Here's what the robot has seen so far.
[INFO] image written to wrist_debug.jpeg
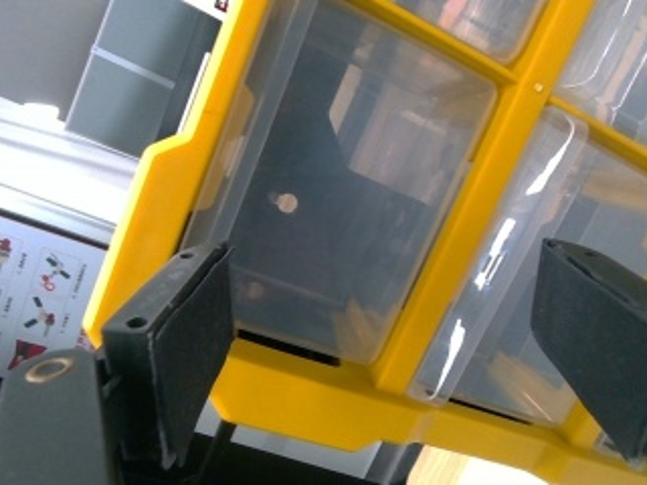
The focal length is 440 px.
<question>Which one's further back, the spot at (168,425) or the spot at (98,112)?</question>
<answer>The spot at (98,112)</answer>
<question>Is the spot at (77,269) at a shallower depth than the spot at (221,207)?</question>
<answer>No</answer>
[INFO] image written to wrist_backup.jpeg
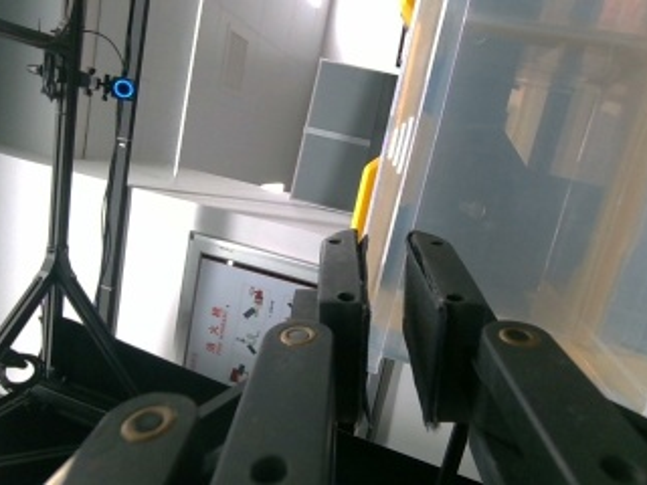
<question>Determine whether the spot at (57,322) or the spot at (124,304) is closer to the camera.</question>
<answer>The spot at (57,322)</answer>
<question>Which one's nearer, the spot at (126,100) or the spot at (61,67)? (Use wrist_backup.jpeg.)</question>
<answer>The spot at (61,67)</answer>
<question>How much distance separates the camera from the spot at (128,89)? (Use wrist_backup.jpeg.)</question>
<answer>146.5 cm</answer>
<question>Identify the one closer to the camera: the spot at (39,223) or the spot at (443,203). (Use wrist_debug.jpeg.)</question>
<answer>The spot at (443,203)</answer>
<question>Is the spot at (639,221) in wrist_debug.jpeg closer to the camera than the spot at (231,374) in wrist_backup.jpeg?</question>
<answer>Yes</answer>
